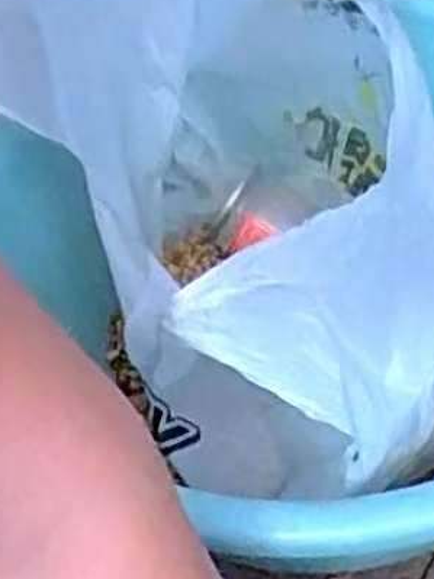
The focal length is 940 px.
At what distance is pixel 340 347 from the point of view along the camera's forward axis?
15.53 inches

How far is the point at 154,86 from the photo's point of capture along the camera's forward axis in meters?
0.52

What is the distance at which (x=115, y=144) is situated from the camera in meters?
0.51

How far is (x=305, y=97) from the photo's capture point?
598mm

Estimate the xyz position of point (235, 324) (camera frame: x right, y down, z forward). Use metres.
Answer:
(0.008, 0.014, 0.379)

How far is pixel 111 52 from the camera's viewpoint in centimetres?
51.3

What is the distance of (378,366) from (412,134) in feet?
0.72

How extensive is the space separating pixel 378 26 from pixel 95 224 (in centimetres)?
18.5

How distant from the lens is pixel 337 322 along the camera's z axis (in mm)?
394

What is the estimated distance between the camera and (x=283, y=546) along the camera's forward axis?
359 millimetres

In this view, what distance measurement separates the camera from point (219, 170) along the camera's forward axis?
648 millimetres

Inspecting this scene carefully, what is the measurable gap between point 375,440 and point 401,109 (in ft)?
0.79

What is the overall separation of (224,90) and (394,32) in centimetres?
12.9

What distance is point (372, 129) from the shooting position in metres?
0.59

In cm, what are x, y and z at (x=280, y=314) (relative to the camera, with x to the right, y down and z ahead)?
(2.6, 1.1, 38.6)

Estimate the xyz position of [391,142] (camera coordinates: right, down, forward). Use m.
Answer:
(0.108, -0.089, 0.593)
